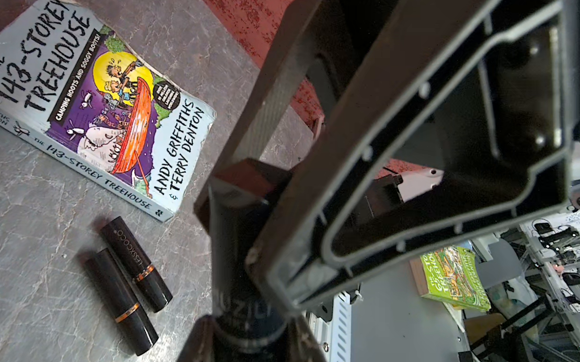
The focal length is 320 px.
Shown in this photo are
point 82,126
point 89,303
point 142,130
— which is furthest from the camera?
point 142,130

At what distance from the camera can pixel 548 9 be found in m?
0.066

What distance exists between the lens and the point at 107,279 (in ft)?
0.766

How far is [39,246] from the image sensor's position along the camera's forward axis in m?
0.217

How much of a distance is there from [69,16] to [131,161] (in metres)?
0.141

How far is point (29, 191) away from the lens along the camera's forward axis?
22.3 centimetres

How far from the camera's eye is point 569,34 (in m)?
0.072

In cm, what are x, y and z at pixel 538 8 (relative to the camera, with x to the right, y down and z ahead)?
(4.8, -3.2, 6.6)

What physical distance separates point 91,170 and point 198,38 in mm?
311

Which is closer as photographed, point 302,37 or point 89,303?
point 302,37

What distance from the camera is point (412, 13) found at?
0.227 feet

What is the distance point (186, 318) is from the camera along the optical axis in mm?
292

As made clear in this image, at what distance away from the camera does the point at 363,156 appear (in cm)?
6.7

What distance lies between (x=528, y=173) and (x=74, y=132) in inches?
11.41

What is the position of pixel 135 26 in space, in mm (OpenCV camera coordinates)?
(-203, -190, 380)

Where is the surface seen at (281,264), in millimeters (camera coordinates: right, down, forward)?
(-2, 15, 63)

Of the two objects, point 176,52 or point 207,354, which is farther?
point 176,52

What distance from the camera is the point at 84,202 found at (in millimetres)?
253

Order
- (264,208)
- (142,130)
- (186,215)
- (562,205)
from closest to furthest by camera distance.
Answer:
(264,208), (562,205), (142,130), (186,215)

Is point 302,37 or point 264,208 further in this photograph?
point 302,37

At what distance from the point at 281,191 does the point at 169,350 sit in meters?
0.256

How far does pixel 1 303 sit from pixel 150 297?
0.099 metres

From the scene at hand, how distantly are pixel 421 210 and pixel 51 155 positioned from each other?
0.279 meters
